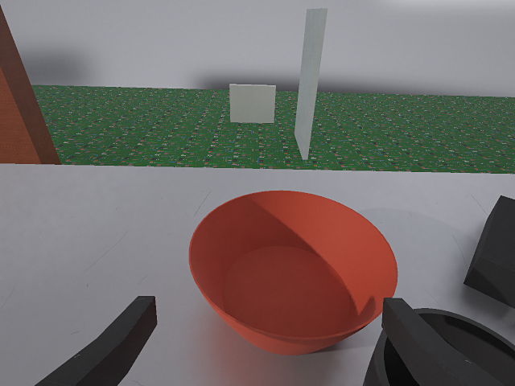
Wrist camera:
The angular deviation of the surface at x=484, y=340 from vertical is 1 degree.
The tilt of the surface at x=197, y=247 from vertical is 17 degrees.
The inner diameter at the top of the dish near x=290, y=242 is 128 mm.
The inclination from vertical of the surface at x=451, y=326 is 1 degree.
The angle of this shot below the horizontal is 32 degrees.
